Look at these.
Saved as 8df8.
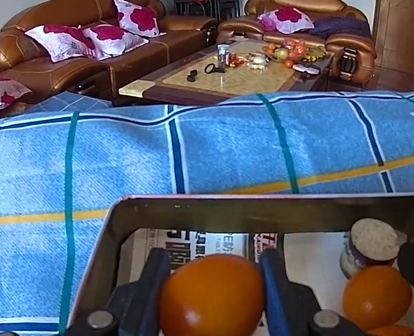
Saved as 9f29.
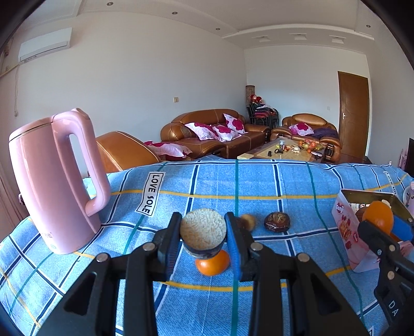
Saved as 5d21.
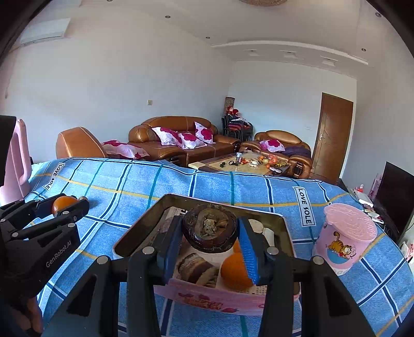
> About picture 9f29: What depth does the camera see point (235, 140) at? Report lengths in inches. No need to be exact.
94
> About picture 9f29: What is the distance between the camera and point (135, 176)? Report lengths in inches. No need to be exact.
13
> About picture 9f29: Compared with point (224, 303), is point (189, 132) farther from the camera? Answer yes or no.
Yes
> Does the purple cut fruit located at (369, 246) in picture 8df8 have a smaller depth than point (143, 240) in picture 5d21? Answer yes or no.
Yes
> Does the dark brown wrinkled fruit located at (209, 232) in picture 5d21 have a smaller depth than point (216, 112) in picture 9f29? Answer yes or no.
Yes
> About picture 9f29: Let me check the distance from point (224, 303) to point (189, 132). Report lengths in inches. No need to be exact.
90
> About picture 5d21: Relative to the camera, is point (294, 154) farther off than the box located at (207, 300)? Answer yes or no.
Yes
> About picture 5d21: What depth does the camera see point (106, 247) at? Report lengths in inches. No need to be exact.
7
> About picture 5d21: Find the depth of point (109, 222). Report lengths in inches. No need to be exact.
9
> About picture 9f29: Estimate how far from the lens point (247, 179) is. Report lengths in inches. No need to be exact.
11
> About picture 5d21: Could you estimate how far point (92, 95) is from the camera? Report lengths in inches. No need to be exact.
61
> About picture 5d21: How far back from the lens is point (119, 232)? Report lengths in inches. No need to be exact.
8
